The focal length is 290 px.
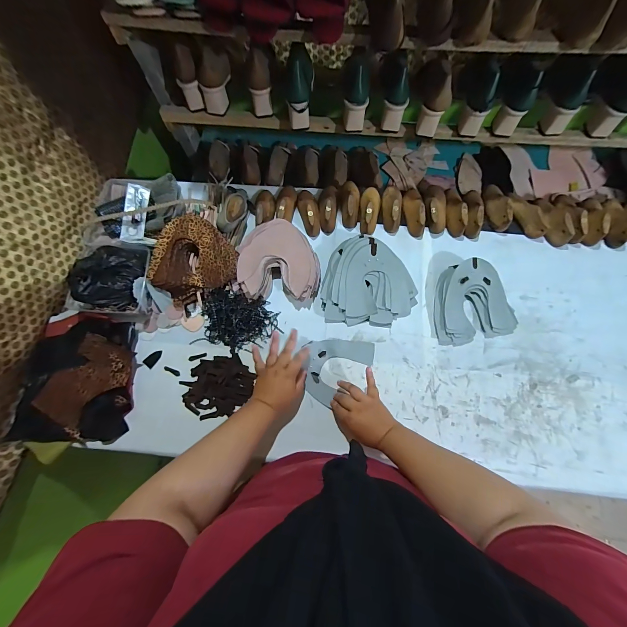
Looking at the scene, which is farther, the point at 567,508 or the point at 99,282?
the point at 567,508

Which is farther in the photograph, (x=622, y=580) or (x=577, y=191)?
(x=577, y=191)

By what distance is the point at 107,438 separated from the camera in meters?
0.597

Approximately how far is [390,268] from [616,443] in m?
0.578

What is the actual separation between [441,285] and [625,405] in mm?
452

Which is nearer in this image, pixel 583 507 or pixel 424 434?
pixel 424 434

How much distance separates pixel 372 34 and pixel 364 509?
2.415 feet

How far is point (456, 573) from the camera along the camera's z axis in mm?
195

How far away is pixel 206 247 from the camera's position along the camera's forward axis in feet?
2.162

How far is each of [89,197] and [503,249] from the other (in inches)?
42.45

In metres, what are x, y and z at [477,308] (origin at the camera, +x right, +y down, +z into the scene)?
(0.382, -0.012, 0.674)

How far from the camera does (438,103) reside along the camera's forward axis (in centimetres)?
64.8

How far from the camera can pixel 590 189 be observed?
95.1 centimetres

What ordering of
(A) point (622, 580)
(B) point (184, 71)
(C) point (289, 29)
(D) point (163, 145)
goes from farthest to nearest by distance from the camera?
(D) point (163, 145) → (B) point (184, 71) → (C) point (289, 29) → (A) point (622, 580)

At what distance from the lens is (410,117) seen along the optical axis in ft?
3.228

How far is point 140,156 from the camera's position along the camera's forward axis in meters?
0.994

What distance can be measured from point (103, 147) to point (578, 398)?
4.244 ft

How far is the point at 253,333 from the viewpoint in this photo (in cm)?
67.2

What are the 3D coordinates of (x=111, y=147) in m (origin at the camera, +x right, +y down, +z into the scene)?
(-0.556, -0.456, 0.797)

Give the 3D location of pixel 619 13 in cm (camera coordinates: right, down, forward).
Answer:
(52.4, -51.3, 49.6)

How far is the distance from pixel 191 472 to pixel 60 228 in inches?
25.71

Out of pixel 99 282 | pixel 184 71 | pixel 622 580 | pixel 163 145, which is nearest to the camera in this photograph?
pixel 622 580

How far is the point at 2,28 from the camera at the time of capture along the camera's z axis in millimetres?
534
